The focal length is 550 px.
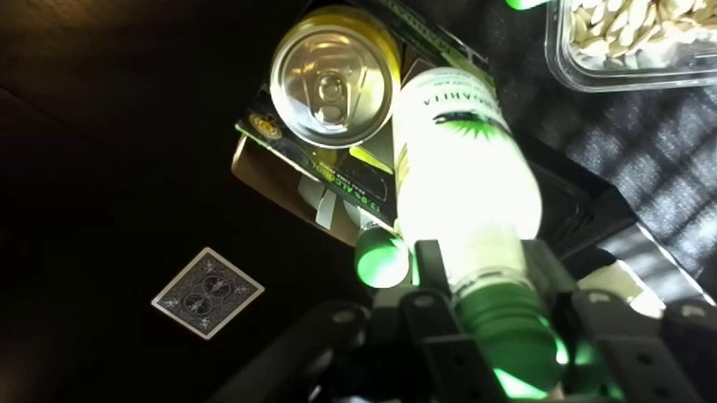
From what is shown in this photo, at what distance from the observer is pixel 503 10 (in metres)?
0.36

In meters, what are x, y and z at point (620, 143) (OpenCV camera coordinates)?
(0.196, -0.043, 0.405)

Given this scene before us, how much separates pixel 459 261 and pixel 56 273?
0.47 m

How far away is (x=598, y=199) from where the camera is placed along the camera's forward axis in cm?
42.4

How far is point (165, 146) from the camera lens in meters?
0.44

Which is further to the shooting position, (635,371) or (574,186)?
(574,186)

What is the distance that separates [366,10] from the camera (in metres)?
0.26

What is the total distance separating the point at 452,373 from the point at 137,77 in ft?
1.25

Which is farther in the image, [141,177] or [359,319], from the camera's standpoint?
[141,177]

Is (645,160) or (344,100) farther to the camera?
(645,160)

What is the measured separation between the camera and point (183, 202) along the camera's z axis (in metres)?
0.46

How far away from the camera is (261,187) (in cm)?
31.0

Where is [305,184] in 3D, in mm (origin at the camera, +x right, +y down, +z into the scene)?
(-31, -10, 329)

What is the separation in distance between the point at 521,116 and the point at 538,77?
0.100ft

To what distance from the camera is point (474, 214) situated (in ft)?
0.53

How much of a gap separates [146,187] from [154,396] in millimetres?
253

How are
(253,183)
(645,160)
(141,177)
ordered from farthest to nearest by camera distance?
(141,177) → (645,160) → (253,183)

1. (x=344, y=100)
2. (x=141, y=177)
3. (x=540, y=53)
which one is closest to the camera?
(x=344, y=100)

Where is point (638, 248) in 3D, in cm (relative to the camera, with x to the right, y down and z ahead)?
(20.8, 3.5, 40.1)

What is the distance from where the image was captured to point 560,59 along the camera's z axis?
308 mm

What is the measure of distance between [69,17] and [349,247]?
0.27 m

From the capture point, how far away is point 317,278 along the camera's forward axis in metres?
0.49

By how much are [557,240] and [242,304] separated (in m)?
0.28
